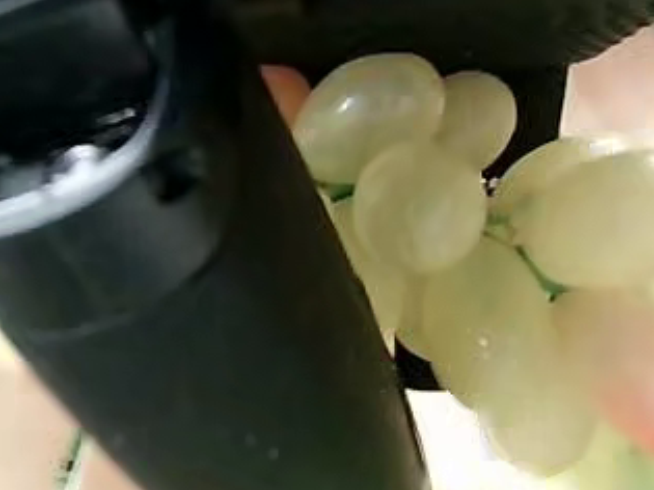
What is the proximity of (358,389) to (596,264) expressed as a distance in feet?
0.138

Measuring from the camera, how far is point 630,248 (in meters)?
0.090

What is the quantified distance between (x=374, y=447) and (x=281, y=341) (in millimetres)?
26

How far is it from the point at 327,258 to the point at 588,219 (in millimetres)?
45

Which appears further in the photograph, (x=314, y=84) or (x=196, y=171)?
(x=314, y=84)

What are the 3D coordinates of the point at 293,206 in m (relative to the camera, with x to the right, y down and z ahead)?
(-0.003, -0.004, 0.065)

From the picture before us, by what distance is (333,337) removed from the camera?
7.2 cm

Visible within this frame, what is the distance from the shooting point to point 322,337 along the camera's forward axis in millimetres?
71

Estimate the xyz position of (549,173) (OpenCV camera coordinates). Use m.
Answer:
(0.034, -0.011, 0.096)

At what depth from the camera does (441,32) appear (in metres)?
0.073

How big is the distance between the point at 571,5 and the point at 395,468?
6.4 centimetres

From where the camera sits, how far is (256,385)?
0.069m

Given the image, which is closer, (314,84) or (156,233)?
(156,233)

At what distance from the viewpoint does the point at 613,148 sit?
94 millimetres

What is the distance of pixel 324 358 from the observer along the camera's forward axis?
0.072 m

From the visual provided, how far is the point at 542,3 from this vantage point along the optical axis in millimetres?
63

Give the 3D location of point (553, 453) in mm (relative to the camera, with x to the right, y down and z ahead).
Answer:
(36, 33, 99)

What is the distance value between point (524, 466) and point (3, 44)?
93 millimetres

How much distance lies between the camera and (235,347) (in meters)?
0.065
